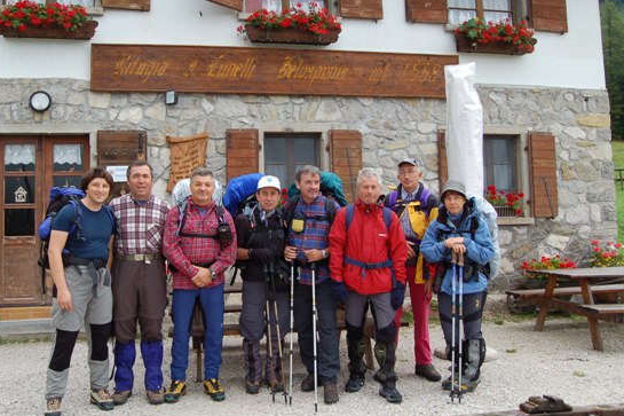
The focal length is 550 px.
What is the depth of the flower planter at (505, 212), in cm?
761.3
